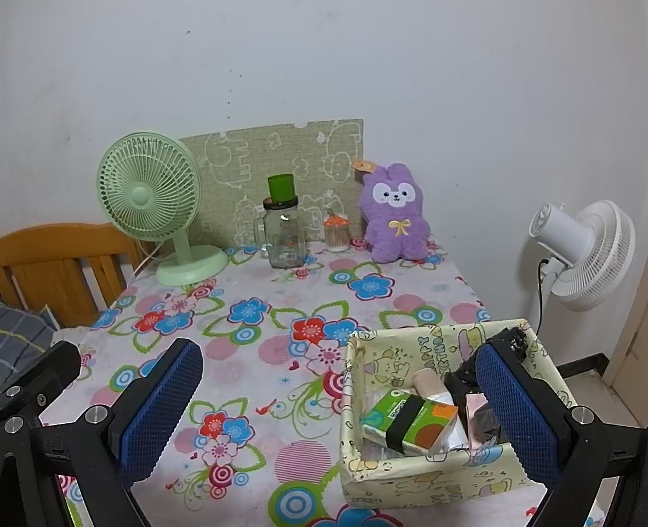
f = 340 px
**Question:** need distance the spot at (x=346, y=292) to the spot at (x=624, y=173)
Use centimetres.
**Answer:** Around 97.3 cm, point to point.

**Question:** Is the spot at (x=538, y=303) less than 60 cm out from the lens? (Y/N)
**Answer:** N

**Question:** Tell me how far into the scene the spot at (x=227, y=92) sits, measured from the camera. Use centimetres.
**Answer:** Close to 67.8 cm.

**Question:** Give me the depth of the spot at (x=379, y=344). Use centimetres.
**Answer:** Approximately 33.7 cm.

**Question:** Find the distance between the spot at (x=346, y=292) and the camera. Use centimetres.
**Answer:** It's about 60.3 cm away.

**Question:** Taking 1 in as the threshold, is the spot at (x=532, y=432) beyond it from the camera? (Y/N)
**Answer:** Y

